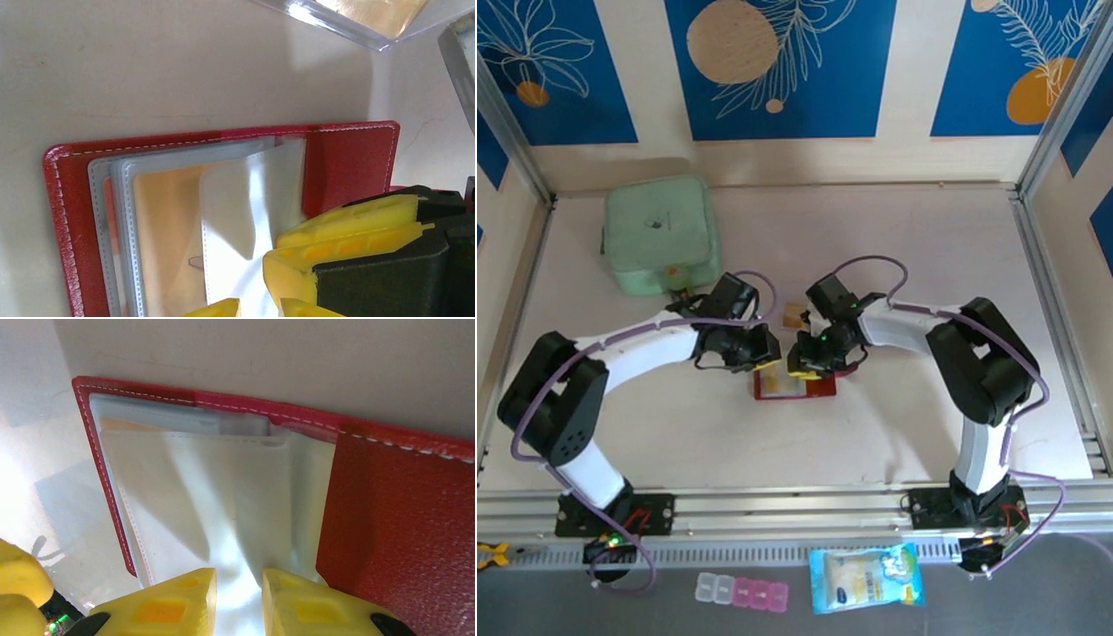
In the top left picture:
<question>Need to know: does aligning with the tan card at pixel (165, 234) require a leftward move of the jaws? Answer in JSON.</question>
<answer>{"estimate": true}</answer>
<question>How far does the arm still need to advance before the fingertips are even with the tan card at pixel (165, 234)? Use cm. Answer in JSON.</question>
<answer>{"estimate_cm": 3.1}</answer>
